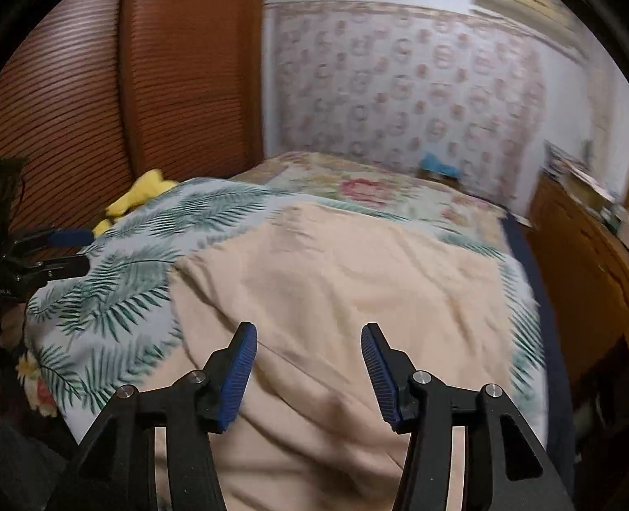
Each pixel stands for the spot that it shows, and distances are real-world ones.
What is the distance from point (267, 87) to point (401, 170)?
54.36 inches

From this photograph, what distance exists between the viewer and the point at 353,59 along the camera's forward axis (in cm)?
158.9

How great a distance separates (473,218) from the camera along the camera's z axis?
108.8cm

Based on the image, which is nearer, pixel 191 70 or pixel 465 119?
pixel 191 70

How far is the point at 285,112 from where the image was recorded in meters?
2.062

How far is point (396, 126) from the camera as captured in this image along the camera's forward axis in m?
1.794

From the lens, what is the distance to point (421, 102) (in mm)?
1606

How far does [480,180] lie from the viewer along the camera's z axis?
1.700m

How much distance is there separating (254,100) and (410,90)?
121.3cm

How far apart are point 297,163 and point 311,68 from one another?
1.084m

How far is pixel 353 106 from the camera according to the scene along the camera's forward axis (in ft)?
6.015

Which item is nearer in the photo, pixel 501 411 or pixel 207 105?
pixel 501 411

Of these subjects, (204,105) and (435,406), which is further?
(204,105)

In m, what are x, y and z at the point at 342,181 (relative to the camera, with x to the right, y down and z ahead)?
(0.141, -0.374, 1.267)

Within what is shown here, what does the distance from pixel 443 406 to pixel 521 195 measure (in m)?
2.324

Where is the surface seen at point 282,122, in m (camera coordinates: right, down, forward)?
(-0.289, -1.226, 2.140)

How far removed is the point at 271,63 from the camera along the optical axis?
179.2 centimetres

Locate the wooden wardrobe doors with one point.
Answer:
(84, 107)
